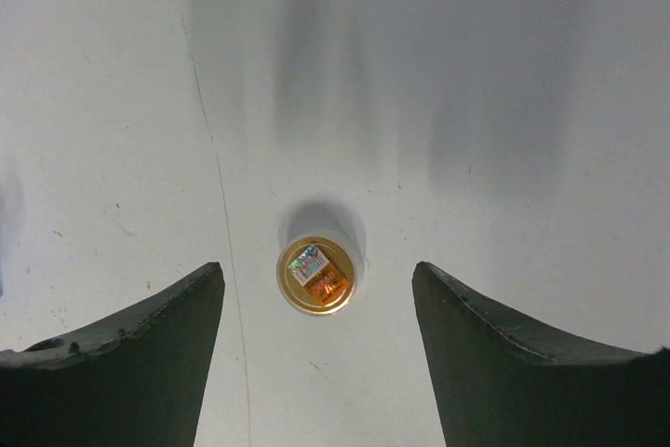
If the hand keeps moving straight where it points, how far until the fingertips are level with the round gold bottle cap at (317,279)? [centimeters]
It's 1.5 cm.
